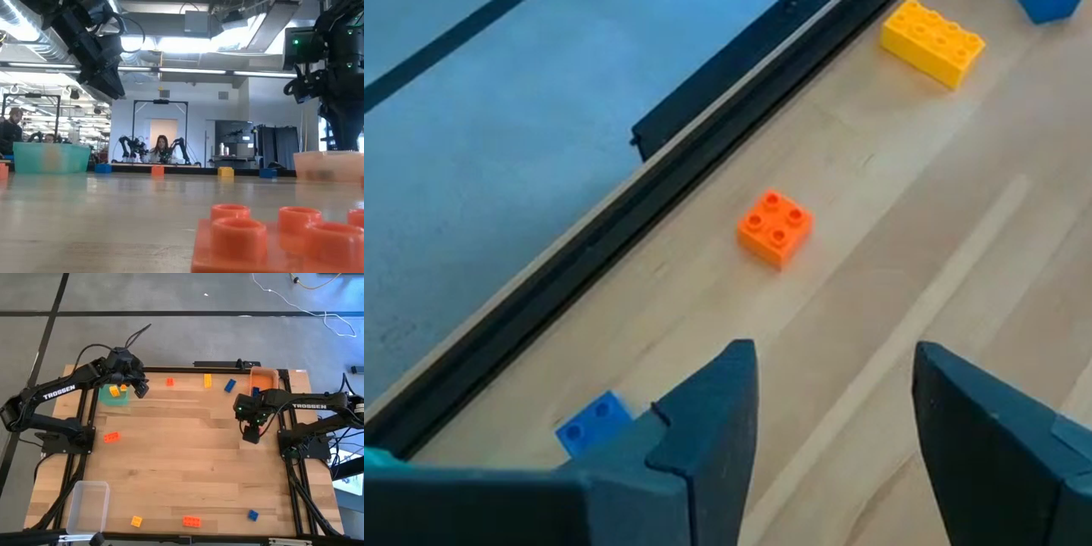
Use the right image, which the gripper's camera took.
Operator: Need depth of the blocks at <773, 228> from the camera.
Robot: 0.312 meters
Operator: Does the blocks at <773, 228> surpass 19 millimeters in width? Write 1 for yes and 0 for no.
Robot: 1
